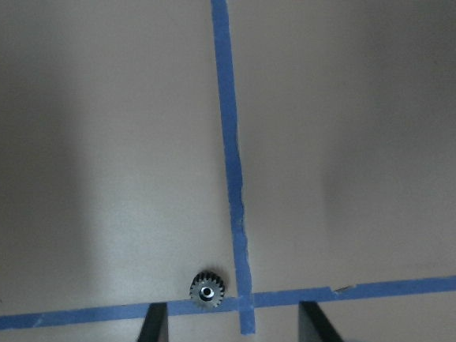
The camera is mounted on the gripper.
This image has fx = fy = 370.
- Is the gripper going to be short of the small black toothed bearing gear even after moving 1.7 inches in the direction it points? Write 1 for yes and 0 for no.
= 1
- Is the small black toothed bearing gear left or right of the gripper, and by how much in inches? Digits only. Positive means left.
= 0.4
